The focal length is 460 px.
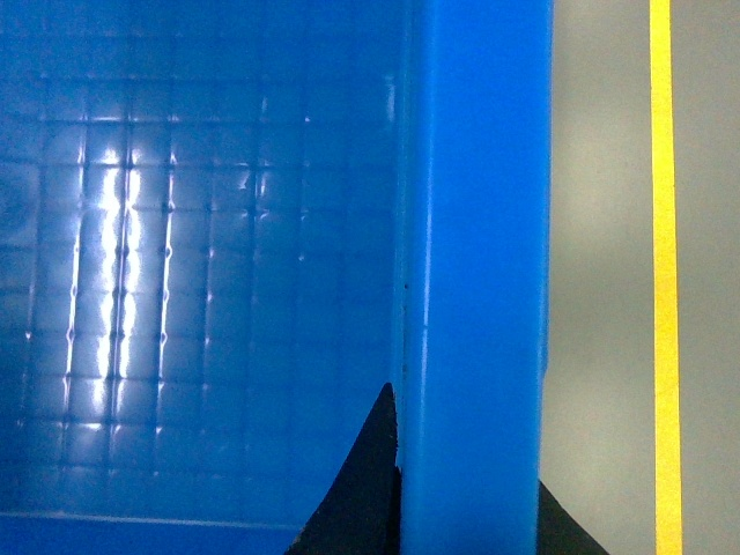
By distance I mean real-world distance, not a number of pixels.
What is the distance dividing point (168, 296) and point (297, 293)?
0.061 m

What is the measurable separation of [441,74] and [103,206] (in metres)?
0.216

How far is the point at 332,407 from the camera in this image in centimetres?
21.9

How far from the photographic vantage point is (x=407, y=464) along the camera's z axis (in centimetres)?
6.3

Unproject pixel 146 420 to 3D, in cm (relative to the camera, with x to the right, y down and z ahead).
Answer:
(-11.0, 6.3, 21.8)

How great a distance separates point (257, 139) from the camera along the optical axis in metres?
0.220

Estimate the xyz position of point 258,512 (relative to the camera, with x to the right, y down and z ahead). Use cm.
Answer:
(-5.7, 10.7, 21.9)

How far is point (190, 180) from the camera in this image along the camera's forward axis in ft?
0.726

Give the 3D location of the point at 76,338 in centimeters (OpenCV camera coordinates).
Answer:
(-14.5, 2.5, 22.2)

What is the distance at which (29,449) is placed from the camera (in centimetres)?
22.4

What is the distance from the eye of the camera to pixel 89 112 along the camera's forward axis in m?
0.226

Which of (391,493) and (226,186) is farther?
(226,186)

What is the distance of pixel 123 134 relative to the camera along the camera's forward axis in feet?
0.736

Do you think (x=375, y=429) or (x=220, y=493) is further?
(x=220, y=493)

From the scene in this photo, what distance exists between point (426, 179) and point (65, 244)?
228mm

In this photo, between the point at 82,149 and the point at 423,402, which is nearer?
the point at 423,402

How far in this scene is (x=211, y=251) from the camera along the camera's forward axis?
221 mm

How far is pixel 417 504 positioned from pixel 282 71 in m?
0.214

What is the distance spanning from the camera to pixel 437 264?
2.40 inches

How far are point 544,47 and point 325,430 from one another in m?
0.193

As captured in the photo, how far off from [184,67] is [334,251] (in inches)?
4.56
